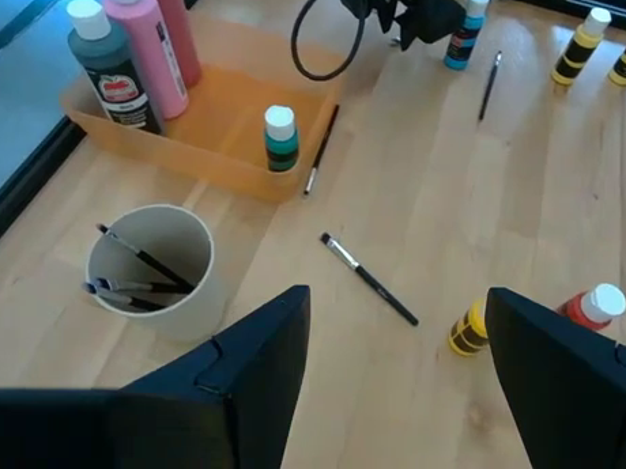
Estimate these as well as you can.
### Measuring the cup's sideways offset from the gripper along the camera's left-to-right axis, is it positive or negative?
negative

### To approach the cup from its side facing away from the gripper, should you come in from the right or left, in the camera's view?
left

